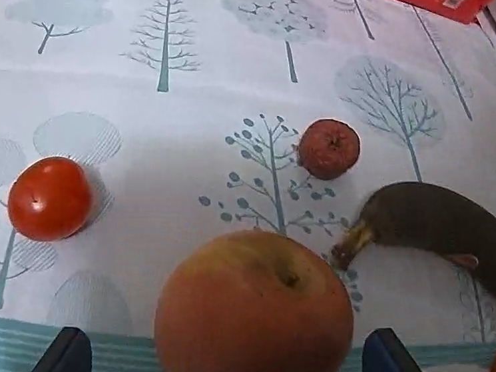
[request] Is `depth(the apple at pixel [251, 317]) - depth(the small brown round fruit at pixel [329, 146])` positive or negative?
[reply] Negative.
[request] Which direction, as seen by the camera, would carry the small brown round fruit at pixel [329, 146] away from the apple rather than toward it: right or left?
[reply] Right.
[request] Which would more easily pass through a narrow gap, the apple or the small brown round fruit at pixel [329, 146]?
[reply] The small brown round fruit.
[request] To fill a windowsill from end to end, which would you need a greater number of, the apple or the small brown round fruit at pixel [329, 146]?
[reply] The small brown round fruit.
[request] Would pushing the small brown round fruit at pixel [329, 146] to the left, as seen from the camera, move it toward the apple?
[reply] Yes.
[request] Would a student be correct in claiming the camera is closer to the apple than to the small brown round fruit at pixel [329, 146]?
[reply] Yes.
